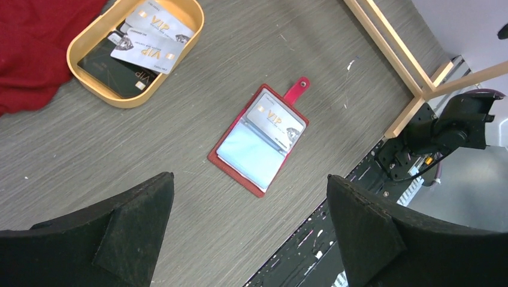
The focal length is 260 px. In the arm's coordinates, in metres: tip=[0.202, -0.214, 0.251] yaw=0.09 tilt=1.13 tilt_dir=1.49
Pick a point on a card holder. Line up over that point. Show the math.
Card holder: at (259, 141)
Going straight down, the gripper lands at: (194, 193)
Offset right in the image ≈ 0.091 m
Offset up in the image ≈ 0.079 m
Image right, in the arm's axes = (cos(yaw), sin(yaw)) = (cos(0.09), sin(0.09)) = (0.996, 0.090)
Image up, in the arm's axes = (-sin(yaw), cos(yaw)) = (-0.090, 0.996)
Move = offset right · image right + offset up · image up = 0.091 · (0.996, 0.090) + 0.079 · (-0.090, 0.996) = (0.084, 0.087) m
New position = tip + move = (0.202, -0.214) + (0.084, 0.087) = (0.286, -0.127) m
Distance to move = √(0.084² + 0.087²) = 0.121 m
Lined up to begin with (within 0.02 m)? 0.121 ≥ 0.02, so no
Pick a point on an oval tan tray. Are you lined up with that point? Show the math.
Oval tan tray: at (120, 101)
Going straight down, the gripper lands at: (194, 193)
Offset right in the image ≈ -0.102 m
Offset up in the image ≈ 0.107 m
Image right, in the arm's axes = (cos(yaw), sin(yaw)) = (cos(0.09), sin(0.09)) = (0.996, 0.090)
Image up, in the arm's axes = (-sin(yaw), cos(yaw)) = (-0.090, 0.996)
Move = offset right · image right + offset up · image up = -0.102 · (0.996, 0.090) + 0.107 · (-0.090, 0.996) = (-0.111, 0.097) m
New position = tip + move = (0.202, -0.214) + (-0.111, 0.097) = (0.091, -0.117) m
Distance to move = √((-0.111)² + 0.097²) = 0.147 m
Lined up (within 0.02 m)? 0.147 ≥ 0.02, so no
